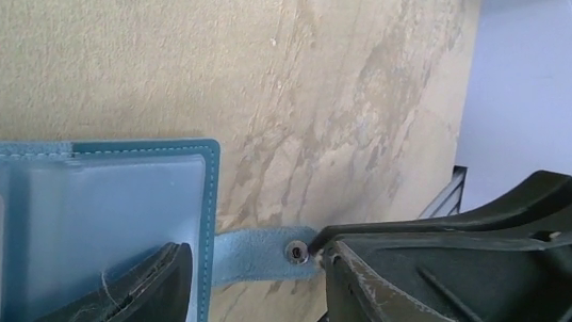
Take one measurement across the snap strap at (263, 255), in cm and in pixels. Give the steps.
Physical size ≈ 2.5 cm
Edges: (262, 228), (265, 279)
Apparent size = sqrt((265 - 262)^2 + (279 - 228)^2) = 51 px
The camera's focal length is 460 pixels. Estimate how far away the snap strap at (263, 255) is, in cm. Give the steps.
Depth = focal length * physical size / apparent size = 460 * 2.5 / 51 = 22.5 cm
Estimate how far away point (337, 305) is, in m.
0.12
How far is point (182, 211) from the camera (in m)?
0.15
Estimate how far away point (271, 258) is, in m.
0.22
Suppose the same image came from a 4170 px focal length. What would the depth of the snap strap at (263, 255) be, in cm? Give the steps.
Depth = focal length * physical size / apparent size = 4170 * 2.5 / 51 = 204.4 cm
